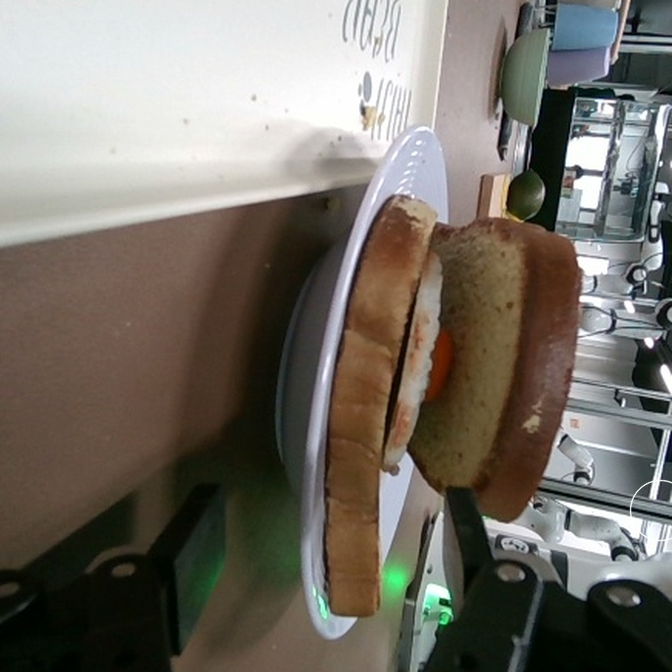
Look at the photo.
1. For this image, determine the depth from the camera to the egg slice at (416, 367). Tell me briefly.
Estimated at 20.3 centimeters.
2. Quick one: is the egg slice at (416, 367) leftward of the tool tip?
no
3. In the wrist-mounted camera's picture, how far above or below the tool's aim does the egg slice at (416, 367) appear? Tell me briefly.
Around 3.9 centimeters up, I think.
